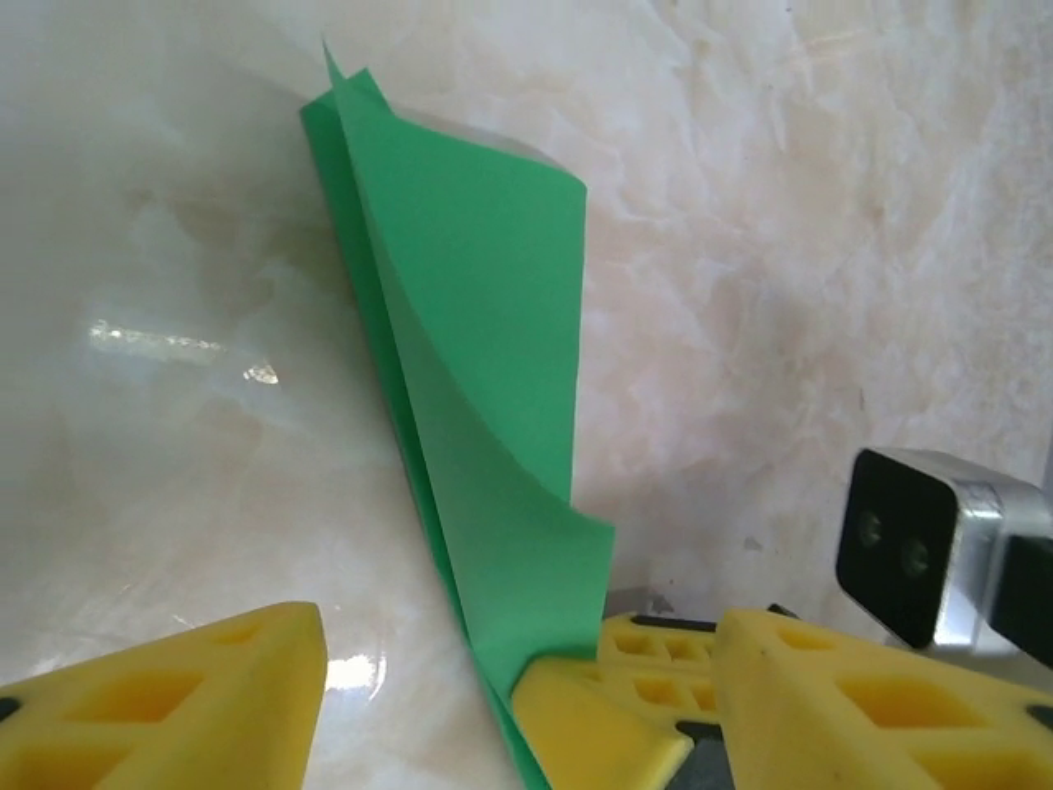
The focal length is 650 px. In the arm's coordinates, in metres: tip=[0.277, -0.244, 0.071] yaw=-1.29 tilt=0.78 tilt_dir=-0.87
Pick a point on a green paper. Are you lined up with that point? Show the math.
Green paper: pixel (463, 234)
Spot straight below the gripper: (335, 529)
Error right in the image ~ 0.033 m
Error up in the image ~ 0.062 m
Image right, in the arm's axes = (cos(yaw), sin(yaw)) = (cos(-1.29), sin(-1.29)) = (0.277, -0.961)
Image up, in the arm's axes = (-sin(yaw), cos(yaw)) = (0.961, 0.277)
Move = error right * image right + error up * image up = 0.033 * (0.277, -0.961) + 0.062 * (0.961, 0.277) = (0.069, -0.015) m
Target = tip + move = (0.277, -0.244) + (0.069, -0.015) = (0.346, -0.259) m
Length of the move = sqrt(0.069**2 + (-0.015)**2) = 0.071 m
Lined up (within 0.02 m)? 0.071 >= 0.02, so no
